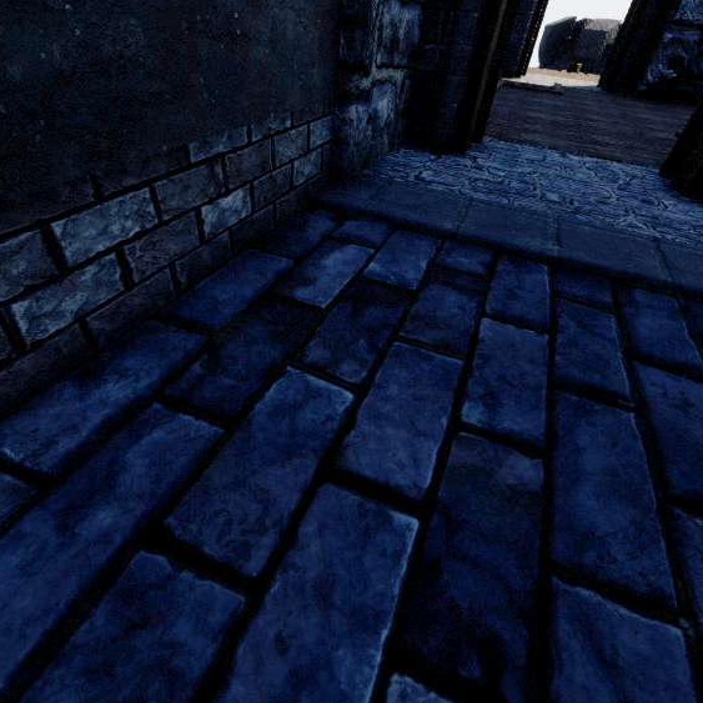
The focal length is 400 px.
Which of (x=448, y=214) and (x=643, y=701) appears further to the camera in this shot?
(x=448, y=214)

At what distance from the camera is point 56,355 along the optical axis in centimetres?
117

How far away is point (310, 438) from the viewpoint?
1.12 m

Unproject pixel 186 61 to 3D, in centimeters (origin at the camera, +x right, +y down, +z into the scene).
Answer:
(-53, -92, 126)

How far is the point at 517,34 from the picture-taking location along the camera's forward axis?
27.2ft

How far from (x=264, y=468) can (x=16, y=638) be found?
54 cm

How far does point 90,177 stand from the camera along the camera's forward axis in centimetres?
110

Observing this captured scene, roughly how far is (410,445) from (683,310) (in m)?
1.56

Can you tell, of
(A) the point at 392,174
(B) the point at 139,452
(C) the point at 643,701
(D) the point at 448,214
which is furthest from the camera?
(A) the point at 392,174

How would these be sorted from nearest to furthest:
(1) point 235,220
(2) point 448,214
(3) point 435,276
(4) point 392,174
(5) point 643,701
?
(5) point 643,701 → (1) point 235,220 → (3) point 435,276 → (2) point 448,214 → (4) point 392,174

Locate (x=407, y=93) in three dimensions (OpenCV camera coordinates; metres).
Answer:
(0.45, -2.09, 3.23)

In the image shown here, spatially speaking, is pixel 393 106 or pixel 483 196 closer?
pixel 483 196

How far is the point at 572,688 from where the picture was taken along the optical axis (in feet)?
2.45

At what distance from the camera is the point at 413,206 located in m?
2.39

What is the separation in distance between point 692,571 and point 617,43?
11.0 meters

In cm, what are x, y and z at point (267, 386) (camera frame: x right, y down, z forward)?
(-26, 11, 125)

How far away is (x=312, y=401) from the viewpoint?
4.00 feet

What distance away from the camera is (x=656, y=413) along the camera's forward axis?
1325 millimetres

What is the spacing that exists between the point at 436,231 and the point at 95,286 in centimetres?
167

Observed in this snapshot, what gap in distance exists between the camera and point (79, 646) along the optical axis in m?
0.72

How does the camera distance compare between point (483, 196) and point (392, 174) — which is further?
point (392, 174)

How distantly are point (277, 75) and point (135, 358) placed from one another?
1357 millimetres

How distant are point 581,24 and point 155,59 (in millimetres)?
32994
